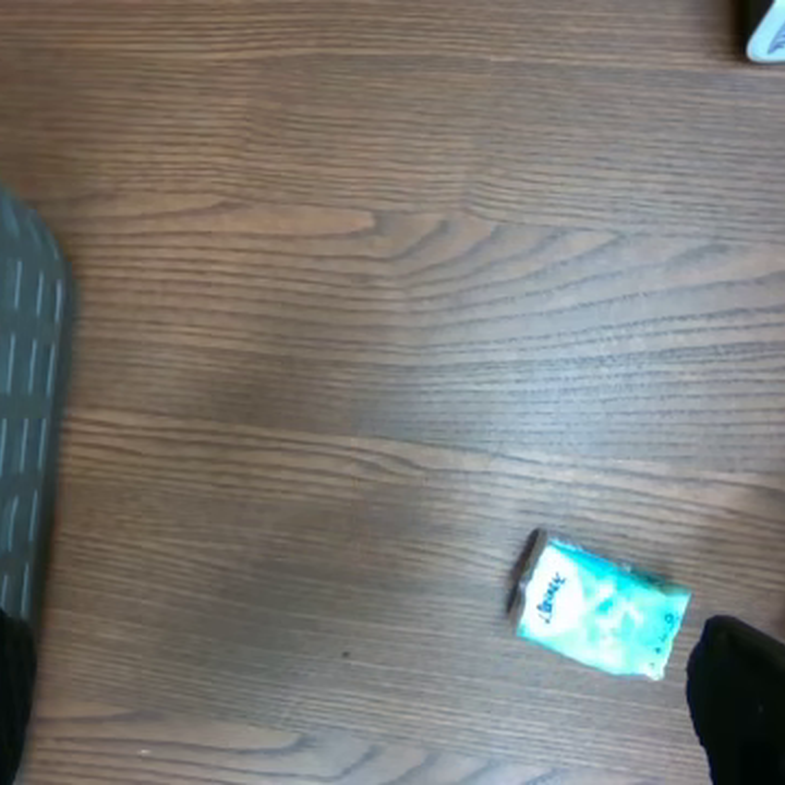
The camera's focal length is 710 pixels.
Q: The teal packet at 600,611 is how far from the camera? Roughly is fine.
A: 34 cm
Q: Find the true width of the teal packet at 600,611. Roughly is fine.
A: 5 cm
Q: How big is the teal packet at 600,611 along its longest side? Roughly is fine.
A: 8 cm
